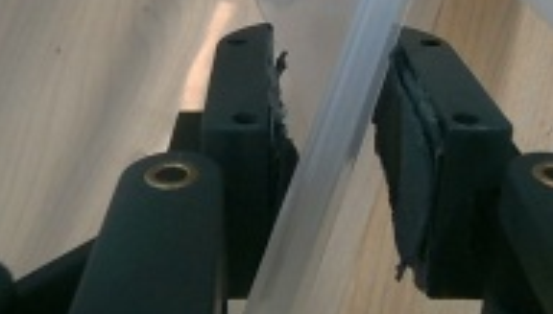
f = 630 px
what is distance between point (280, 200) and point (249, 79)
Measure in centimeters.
1.8 cm
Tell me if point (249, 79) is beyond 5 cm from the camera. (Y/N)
Y
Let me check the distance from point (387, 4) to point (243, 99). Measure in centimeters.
2.6 cm
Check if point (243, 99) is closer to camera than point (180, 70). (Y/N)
Y
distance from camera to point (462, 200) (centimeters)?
8.1 cm
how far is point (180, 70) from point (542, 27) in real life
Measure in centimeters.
11.1 cm
